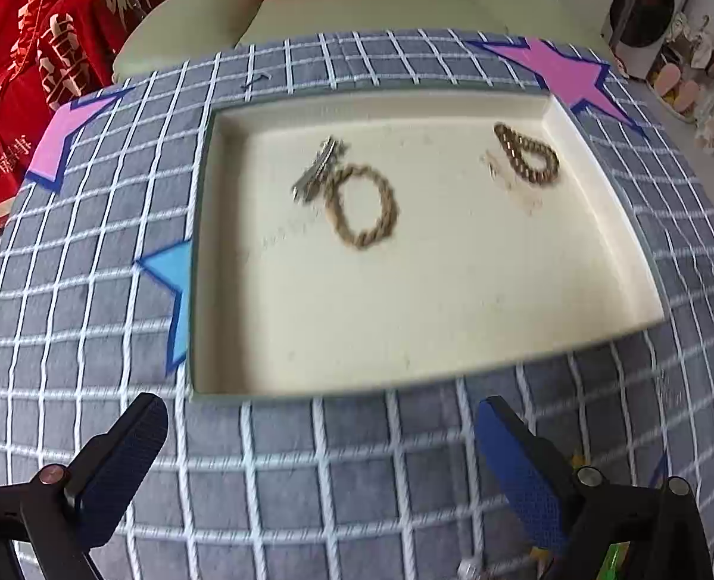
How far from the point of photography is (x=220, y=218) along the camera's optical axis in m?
0.222

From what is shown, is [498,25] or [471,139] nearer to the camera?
[471,139]

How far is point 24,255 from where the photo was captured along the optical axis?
0.219 metres

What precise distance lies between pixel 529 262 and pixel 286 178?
0.567ft

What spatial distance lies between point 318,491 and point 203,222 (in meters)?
0.165

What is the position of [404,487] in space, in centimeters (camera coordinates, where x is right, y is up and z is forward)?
(2.7, -10.2, 16.9)

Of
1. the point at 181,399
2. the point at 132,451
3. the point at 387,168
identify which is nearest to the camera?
the point at 132,451

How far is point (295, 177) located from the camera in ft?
0.800

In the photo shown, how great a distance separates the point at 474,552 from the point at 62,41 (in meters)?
0.982

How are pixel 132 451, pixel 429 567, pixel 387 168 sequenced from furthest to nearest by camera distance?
pixel 387 168 → pixel 429 567 → pixel 132 451

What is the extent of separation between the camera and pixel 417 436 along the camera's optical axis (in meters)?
0.180

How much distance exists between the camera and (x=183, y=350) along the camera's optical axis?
196 mm

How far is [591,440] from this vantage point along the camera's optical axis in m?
0.177

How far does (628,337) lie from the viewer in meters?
0.203

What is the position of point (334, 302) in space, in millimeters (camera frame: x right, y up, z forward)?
(-13, -7, 206)

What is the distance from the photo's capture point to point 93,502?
0.176 feet

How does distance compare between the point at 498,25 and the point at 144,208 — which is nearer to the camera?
the point at 144,208

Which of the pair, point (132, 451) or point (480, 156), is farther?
point (480, 156)

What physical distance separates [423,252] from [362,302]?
1.95 inches

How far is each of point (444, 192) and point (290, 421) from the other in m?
0.175

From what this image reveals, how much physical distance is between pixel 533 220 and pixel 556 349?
3.61 inches

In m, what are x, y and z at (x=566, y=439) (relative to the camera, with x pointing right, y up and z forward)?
(0.126, -0.086, 0.178)

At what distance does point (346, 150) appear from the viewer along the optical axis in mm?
255
